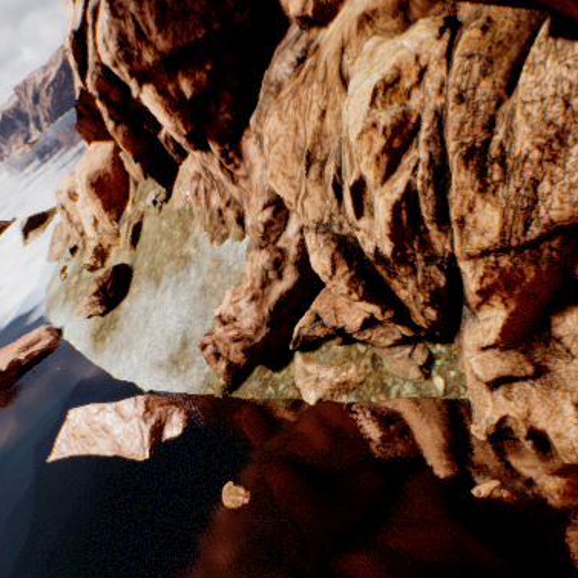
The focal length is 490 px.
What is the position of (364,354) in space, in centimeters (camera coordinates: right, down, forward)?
(113, 105, 753)

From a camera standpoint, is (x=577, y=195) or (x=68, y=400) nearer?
(x=577, y=195)

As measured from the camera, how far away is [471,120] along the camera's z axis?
15.8ft

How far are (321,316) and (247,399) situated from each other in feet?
7.59

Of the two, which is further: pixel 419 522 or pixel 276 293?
pixel 276 293

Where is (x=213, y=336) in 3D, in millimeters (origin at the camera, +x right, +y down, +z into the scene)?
(-1333, 869, 8485)

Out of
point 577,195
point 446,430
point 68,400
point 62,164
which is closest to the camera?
point 577,195

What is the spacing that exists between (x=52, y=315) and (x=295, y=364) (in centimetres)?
1356

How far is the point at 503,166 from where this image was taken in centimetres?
468

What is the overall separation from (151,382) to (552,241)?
8517 mm

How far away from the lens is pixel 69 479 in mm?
9491

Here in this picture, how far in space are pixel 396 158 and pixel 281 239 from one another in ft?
9.74

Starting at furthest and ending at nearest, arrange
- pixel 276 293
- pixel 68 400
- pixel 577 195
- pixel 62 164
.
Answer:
pixel 62 164, pixel 68 400, pixel 276 293, pixel 577 195

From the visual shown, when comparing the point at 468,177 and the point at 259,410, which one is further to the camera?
the point at 259,410

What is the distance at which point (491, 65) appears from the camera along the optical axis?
481cm

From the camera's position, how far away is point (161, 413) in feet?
30.0

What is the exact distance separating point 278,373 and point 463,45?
5.37 m

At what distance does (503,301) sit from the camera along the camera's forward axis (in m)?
4.97

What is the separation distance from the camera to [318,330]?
7.70 metres

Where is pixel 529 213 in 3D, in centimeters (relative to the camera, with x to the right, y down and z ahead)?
(210, -61, 467)

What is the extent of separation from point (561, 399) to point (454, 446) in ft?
4.57

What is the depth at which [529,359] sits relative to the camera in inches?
207

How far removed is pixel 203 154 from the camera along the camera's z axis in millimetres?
8463
